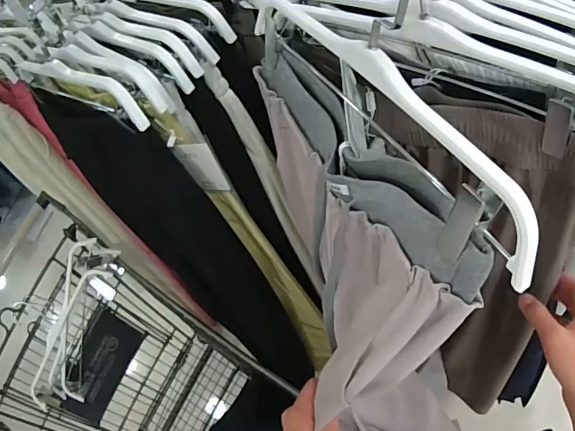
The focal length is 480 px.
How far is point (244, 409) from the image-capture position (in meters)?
0.992

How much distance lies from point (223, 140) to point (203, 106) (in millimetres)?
56

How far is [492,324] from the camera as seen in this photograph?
2.075 feet

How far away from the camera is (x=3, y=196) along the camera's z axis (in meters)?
1.980

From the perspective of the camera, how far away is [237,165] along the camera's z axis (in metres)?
0.617

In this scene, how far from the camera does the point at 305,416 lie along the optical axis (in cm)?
44.6

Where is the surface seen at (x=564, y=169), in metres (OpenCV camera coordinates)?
(0.221, -0.046, 0.345)

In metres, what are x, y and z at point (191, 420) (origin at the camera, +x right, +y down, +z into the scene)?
(-0.254, 0.491, 1.103)

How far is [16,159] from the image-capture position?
85.8 cm

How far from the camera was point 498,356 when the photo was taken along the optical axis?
2.233 ft

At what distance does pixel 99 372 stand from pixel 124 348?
8.6 centimetres

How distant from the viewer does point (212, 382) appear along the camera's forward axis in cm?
113.6

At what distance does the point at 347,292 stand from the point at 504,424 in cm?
79.6

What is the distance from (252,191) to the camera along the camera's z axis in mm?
652

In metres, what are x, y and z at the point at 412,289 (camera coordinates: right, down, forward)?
(0.092, 0.054, 0.343)
